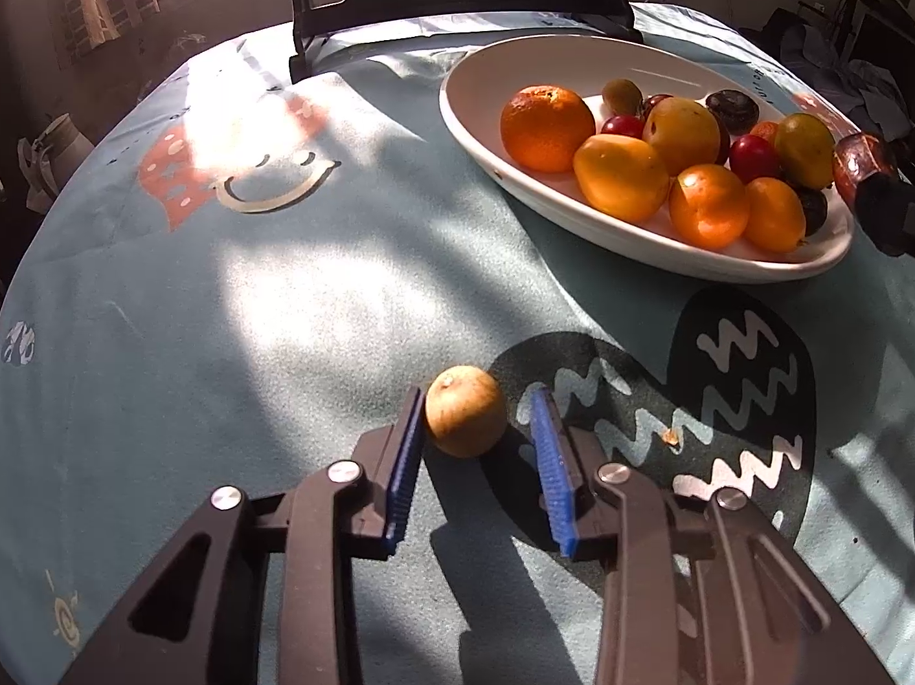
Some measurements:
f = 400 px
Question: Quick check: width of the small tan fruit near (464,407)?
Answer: 2.4cm.

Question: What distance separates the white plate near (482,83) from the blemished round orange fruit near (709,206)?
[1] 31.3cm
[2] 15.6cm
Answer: 2

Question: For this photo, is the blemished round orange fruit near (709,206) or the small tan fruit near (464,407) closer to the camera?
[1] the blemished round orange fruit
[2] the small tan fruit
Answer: 2

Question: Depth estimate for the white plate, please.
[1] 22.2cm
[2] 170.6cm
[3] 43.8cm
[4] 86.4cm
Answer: 1

